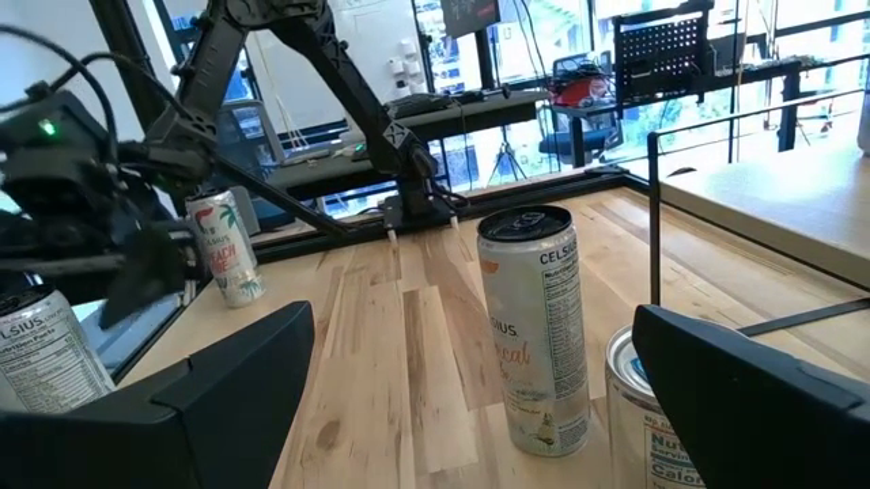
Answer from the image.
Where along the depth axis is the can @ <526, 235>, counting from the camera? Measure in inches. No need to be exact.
approximately 9 inches
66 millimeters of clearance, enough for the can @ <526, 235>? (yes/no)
yes
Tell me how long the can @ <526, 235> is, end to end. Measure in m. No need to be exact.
approximately 0.16 meters
